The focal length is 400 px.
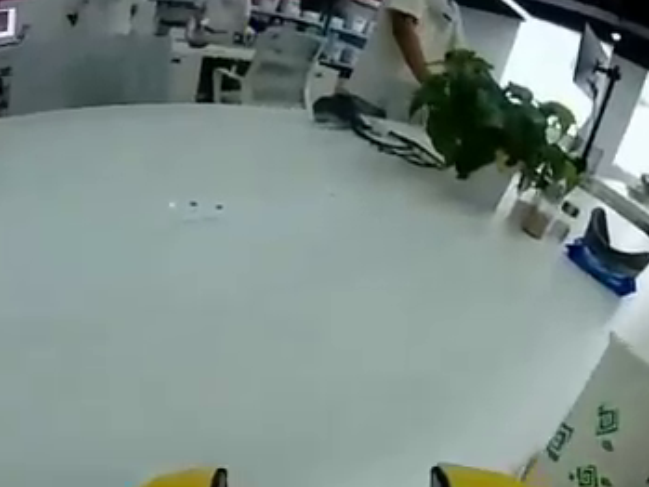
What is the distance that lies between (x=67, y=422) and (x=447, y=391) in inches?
12.06

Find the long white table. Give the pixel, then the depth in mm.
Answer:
(186,290), 351 mm

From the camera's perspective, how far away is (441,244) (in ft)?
1.905

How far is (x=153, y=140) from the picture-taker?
68.2 centimetres

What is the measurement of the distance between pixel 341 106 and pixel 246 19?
9.989 feet

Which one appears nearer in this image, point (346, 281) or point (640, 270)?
point (346, 281)

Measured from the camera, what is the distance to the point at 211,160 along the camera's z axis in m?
0.645

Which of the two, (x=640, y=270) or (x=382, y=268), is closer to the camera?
(x=382, y=268)

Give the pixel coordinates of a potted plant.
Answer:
(497, 123)

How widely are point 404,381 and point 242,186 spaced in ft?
1.248

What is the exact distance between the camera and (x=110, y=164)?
0.552 m

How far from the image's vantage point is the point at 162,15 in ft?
12.376

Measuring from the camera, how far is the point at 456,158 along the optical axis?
30.25 inches

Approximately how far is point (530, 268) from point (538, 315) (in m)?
0.151

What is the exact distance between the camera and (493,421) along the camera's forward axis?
0.297 meters

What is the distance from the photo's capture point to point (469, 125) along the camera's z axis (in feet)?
2.361

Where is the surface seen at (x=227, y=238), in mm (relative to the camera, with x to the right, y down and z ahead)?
(-111, -7, 446)

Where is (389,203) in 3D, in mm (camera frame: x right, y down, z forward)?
(110, -69, 665)

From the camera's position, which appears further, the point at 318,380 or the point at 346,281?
the point at 346,281
